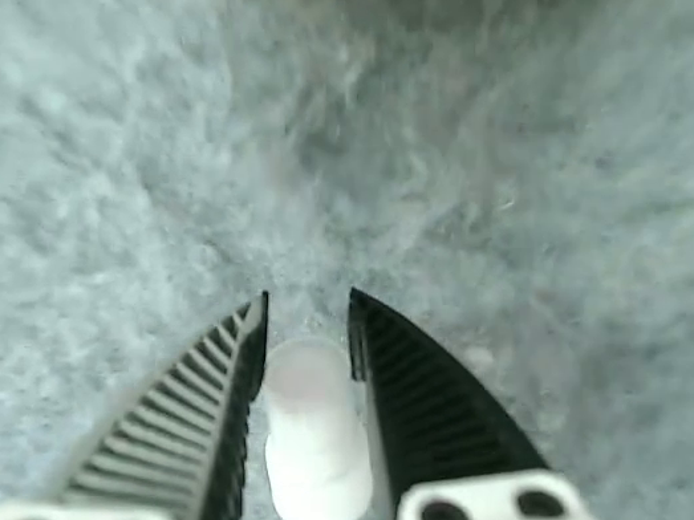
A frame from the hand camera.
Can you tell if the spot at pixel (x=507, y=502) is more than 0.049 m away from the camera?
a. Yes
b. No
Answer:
a.
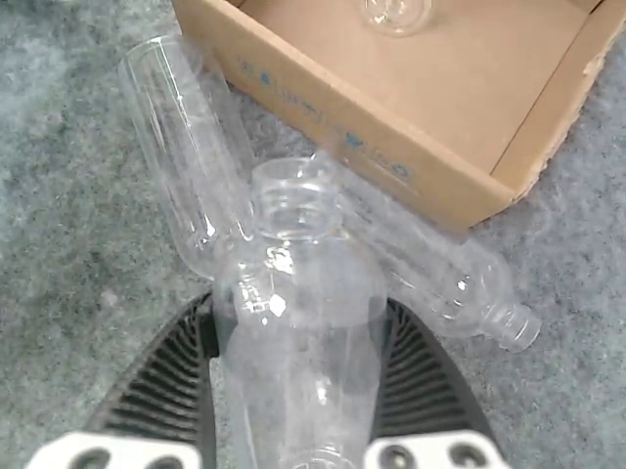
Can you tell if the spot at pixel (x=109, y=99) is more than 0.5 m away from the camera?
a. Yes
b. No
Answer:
b.
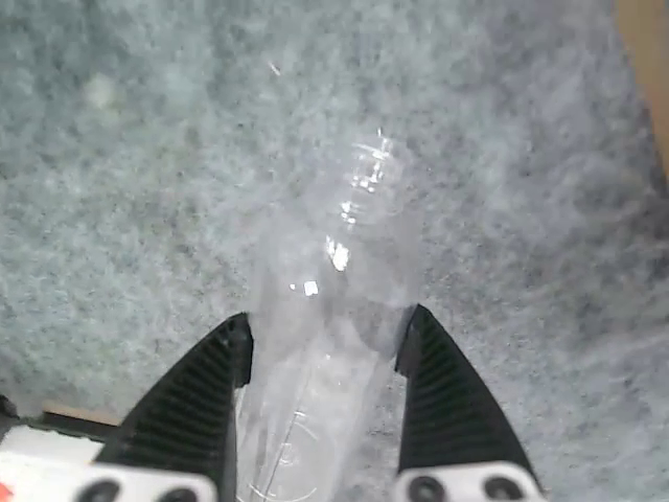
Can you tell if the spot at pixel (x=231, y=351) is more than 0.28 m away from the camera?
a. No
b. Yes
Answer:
a.
